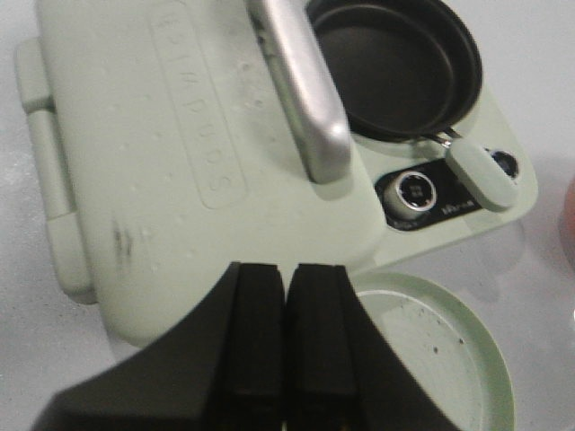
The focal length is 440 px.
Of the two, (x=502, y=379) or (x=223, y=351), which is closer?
(x=223, y=351)

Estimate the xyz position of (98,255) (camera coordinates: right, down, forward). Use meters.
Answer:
(-0.101, 0.031, 0.237)

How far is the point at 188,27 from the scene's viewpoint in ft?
0.913

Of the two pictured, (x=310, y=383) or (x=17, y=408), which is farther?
(x=17, y=408)

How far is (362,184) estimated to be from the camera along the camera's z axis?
25.7cm

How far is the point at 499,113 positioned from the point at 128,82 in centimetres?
31.1

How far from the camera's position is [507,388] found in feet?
1.125

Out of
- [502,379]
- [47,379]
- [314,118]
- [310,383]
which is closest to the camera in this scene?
[310,383]

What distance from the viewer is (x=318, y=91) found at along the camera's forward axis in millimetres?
228

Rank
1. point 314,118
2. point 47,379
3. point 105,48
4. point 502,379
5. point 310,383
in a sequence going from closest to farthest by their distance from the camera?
point 310,383 < point 314,118 < point 105,48 < point 47,379 < point 502,379

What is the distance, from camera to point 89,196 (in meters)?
0.246

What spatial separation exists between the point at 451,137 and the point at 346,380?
31.9 cm

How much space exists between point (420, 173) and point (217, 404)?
0.279 meters

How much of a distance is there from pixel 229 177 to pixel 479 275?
26.3cm

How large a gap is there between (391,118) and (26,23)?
32.3 centimetres

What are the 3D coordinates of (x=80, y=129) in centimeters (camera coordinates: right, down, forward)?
(-11.9, -3.9, 25.7)

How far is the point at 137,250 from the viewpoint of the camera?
23.7 centimetres

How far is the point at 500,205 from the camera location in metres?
0.305

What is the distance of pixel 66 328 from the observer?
0.309m

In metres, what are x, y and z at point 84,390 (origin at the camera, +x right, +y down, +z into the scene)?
(-0.030, 0.029, 0.067)

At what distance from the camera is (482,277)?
39.6cm

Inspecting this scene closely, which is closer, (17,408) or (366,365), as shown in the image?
(366,365)

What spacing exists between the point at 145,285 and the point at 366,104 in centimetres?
22.9
